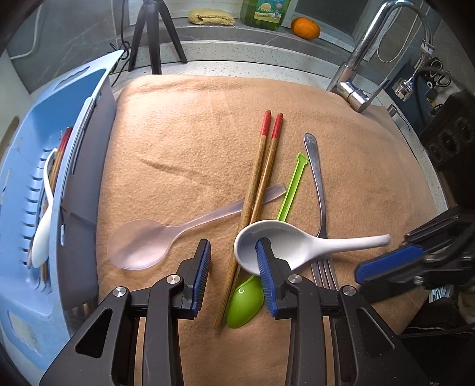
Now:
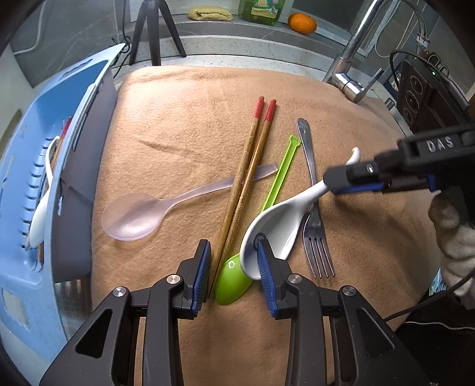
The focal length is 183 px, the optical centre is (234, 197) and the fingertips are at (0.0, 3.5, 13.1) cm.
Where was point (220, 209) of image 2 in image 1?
[229, 235]
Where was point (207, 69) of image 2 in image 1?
[210, 78]
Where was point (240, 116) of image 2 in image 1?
[247, 133]
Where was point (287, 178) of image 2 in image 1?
[295, 199]
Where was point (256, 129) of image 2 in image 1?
[264, 148]
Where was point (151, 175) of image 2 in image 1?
[155, 200]
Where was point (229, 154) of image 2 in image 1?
[237, 175]
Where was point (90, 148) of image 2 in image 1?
[89, 168]
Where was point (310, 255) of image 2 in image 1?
[316, 277]
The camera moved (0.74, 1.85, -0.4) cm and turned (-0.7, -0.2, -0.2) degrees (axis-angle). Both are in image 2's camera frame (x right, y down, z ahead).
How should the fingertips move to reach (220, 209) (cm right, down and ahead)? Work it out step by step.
Match in image 1: (229, 235)
Lens distortion: small
Without the rotation = (229, 235) rotated by (0.7, 0.2, 0.2) degrees = (230, 233)
Disparity in y = 233 - 209 = 24 px
Pixels from centre = 233 - 197 = 36 px
Depth = (focal length * move down - pixels from centre * move ahead) / disparity = (183 * 1.85 - 36 * (-0.4)) / 24 = (338.55 - (-14.4)) / 24 = 352.95 / 24 = 14.7 cm
Right of the camera = (x - centre x) * depth / focal length = (220 - 234) * 14.7 / 183 = -1.1 cm
Down from the camera = (y - centre y) * depth / focal length = (209 - 197) * 14.7 / 183 = 1.0 cm
Offset = (right, down, depth) - fingertips = (-1.1, 1.0, 14.7) - (0.0, 3.5, 13.1) = (-1.1, -2.5, 1.6) cm
If I closed now, would that point be between the fingertips? no
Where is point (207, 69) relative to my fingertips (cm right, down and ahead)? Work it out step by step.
Match in image 1: (210, 78)
Lens distortion: too large to triangulate
Depth by eye ~ 20.9 cm
Right of the camera ~ -3.7 cm
Down from the camera ~ -17.8 cm
Offset = (right, down, depth) - fingertips = (-3.7, -17.8, 20.9) - (0.0, 3.5, 13.1) = (-3.7, -21.3, 7.8) cm
If I closed now, would that point be between the fingertips? no
